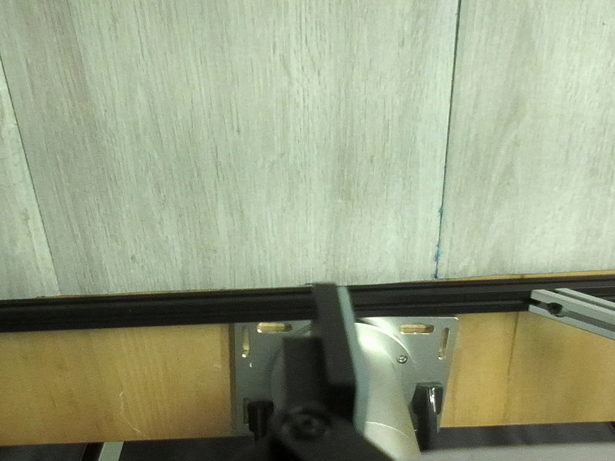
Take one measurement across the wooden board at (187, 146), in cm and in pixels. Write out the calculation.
Real size ≈ 30.4 cm
Endpoints: (25, 146), (445, 146)
Size in the image = 445 − 25 = 420 px
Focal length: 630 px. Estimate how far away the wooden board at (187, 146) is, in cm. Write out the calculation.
Depth = focal length × real size / size in the image = 630 × 30.4 / 420 = 45.6 cm
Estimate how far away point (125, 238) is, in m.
0.49
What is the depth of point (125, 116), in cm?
44.4
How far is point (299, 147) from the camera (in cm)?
45.4
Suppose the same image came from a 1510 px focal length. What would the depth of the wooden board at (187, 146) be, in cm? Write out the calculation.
Depth = focal length × real size / size in the image = 1510 × 30.4 / 420 = 109.3 cm
